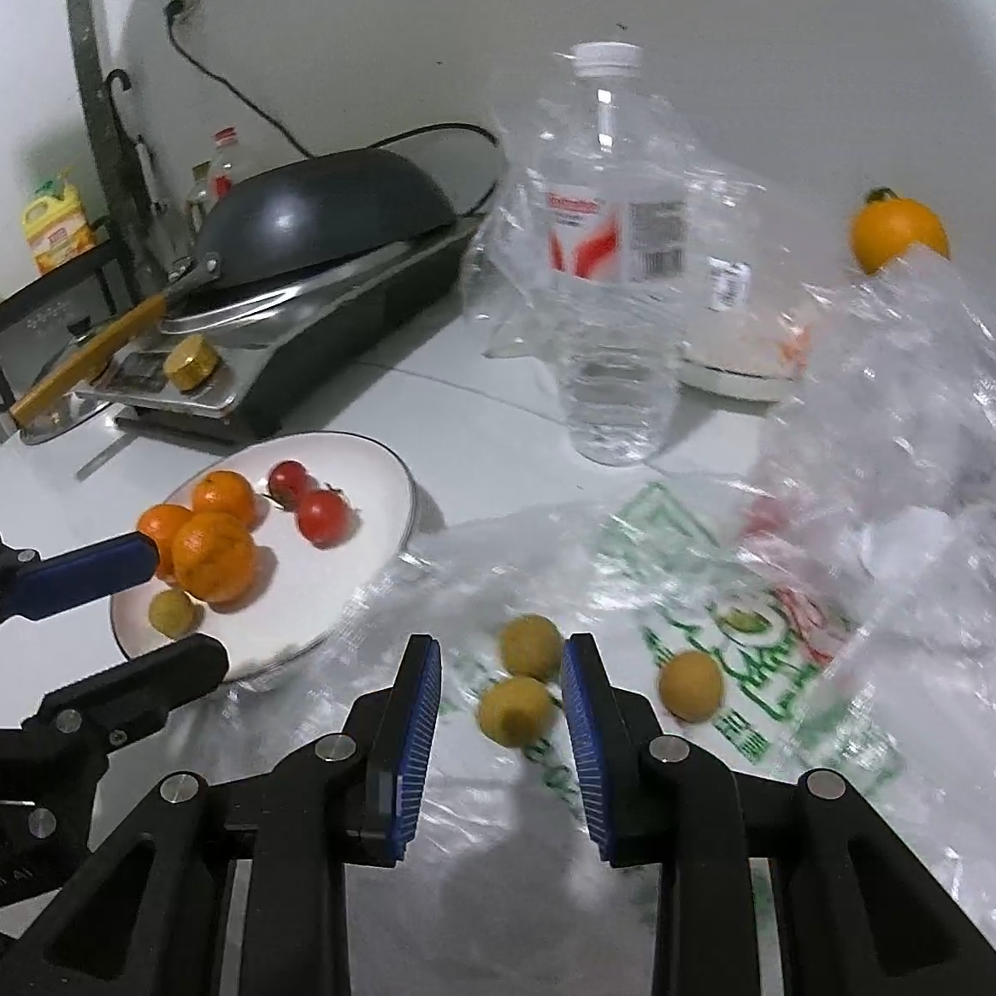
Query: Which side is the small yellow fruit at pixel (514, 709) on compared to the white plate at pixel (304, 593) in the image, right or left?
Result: right
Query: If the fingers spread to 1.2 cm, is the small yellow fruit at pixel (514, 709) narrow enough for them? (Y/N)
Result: N
